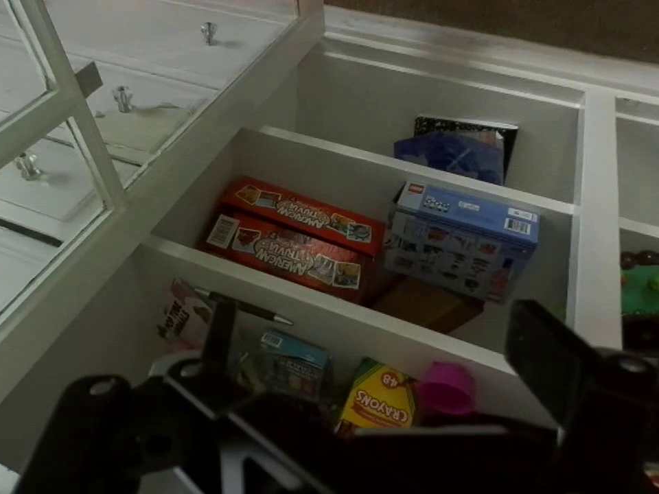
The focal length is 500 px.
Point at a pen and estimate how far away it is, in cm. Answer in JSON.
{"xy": [251, 309], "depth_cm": 61.4}
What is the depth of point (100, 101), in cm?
78.6
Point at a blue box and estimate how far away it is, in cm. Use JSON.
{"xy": [461, 239], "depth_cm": 71.2}
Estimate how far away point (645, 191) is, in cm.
91.7
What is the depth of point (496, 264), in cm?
71.6
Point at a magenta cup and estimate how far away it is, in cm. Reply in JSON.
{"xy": [446, 386], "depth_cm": 52.5}
